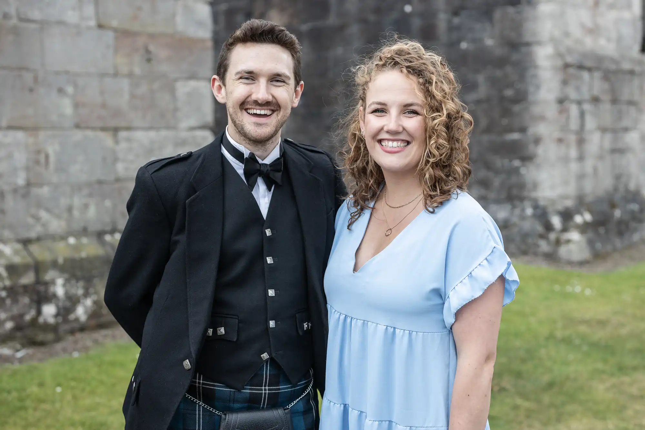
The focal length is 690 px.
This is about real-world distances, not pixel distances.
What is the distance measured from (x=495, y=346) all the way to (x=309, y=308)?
72 cm

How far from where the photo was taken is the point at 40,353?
16.8 ft

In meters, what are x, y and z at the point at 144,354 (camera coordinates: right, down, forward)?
(-0.61, 0.48, 2.41)

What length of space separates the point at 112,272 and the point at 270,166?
70cm

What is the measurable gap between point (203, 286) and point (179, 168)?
1.48 ft

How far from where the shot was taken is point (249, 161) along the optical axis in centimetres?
252

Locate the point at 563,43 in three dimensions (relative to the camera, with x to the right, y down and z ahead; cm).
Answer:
(290, -207, 837)

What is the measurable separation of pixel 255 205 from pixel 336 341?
22.2 inches

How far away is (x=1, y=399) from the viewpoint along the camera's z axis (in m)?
4.20

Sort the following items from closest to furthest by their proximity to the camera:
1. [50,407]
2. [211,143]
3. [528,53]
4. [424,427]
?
1. [424,427]
2. [211,143]
3. [50,407]
4. [528,53]

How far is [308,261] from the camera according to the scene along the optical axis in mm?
2541

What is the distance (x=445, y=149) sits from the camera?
7.52 ft

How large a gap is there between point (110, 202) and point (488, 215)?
13.9ft

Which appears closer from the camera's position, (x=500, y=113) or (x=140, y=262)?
(x=140, y=262)

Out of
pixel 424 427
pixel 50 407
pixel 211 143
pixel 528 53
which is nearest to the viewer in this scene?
pixel 424 427

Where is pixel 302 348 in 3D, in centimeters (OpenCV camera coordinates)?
(-7, 49, 253)

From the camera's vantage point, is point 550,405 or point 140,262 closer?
point 140,262

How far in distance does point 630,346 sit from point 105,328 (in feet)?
13.7

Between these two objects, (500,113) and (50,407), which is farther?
(500,113)

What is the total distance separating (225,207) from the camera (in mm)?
2494

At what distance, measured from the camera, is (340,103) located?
9.57 metres

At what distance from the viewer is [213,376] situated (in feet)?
8.00

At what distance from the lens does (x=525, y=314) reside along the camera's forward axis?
6.23 meters
